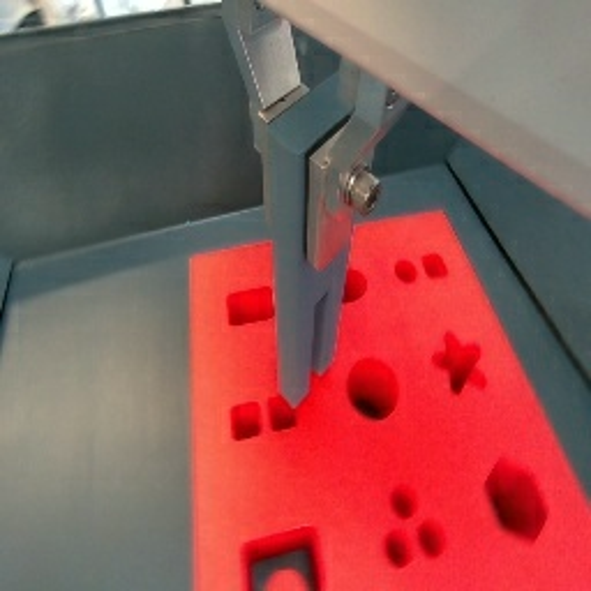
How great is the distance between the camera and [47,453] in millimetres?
274

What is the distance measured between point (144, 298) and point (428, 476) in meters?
0.267

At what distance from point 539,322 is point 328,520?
0.841 ft

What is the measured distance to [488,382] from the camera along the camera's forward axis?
0.248 meters

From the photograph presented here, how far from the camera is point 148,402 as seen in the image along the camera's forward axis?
294mm

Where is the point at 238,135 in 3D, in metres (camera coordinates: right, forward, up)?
(-0.050, 0.360, 0.121)

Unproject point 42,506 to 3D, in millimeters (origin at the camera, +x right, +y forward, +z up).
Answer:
(-177, 257, -114)

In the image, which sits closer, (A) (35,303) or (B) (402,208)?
(A) (35,303)

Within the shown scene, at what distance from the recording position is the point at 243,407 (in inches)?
9.55

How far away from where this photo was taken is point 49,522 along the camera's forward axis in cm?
25.2

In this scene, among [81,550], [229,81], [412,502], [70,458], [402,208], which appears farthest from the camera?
[402,208]

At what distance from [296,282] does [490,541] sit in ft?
0.530

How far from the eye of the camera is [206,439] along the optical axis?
229mm

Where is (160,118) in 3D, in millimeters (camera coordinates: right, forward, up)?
(-120, 335, 124)

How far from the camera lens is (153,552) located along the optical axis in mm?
243

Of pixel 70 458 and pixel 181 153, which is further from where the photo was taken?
pixel 181 153

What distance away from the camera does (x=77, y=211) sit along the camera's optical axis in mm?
352

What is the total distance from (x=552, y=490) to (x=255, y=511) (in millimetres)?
179

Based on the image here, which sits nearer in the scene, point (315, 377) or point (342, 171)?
point (342, 171)

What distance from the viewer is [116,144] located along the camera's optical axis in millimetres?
335

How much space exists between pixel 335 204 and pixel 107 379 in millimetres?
257

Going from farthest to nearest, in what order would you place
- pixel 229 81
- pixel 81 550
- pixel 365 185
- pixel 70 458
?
pixel 229 81
pixel 70 458
pixel 81 550
pixel 365 185

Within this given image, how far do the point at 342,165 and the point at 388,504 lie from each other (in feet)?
0.527
